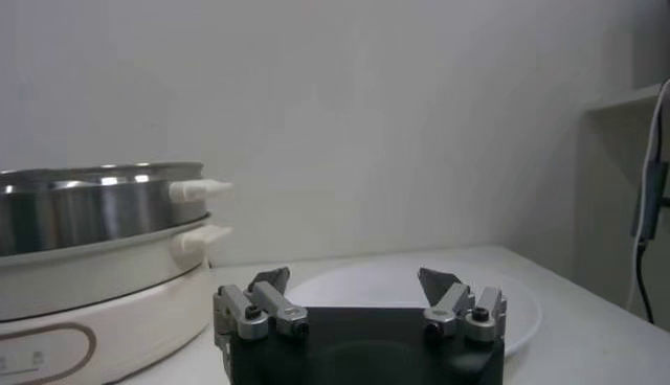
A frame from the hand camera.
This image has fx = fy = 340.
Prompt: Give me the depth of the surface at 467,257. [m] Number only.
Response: 0.678

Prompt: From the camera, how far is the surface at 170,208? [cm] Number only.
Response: 38.4

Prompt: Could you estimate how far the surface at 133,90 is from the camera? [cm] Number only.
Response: 73.0

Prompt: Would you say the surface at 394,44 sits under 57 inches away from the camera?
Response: yes

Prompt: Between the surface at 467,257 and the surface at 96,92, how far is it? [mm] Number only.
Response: 851

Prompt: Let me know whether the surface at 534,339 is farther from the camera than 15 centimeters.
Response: yes

